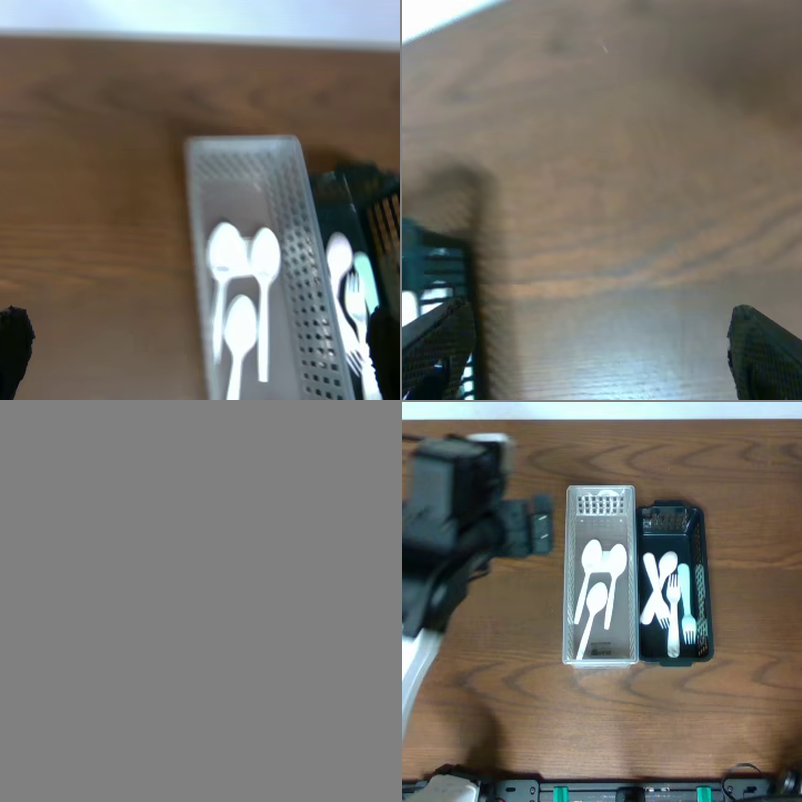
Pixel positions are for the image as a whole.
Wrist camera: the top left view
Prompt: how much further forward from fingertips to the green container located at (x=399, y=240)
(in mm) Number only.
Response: 284

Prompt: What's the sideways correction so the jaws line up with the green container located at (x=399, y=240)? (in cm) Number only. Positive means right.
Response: 24

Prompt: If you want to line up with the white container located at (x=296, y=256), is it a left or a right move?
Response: right

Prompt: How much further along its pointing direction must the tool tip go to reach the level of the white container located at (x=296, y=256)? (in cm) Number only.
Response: 26

